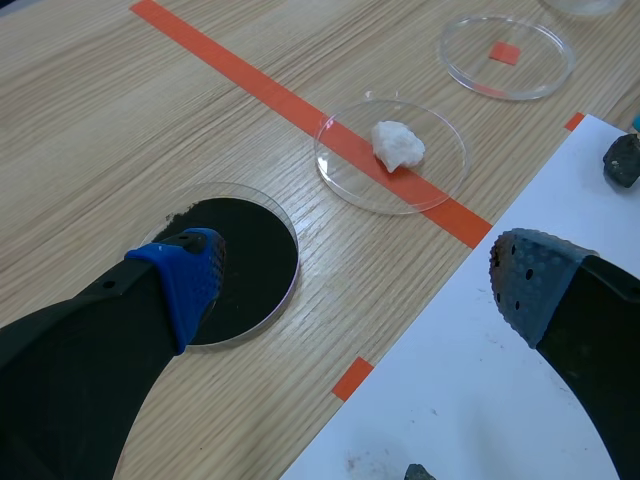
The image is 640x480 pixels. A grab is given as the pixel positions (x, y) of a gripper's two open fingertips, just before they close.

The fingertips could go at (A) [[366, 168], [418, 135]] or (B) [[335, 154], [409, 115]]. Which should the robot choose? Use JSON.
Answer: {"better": "A", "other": "slips"}

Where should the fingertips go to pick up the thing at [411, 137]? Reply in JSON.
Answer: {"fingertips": [[359, 165], [428, 136]]}

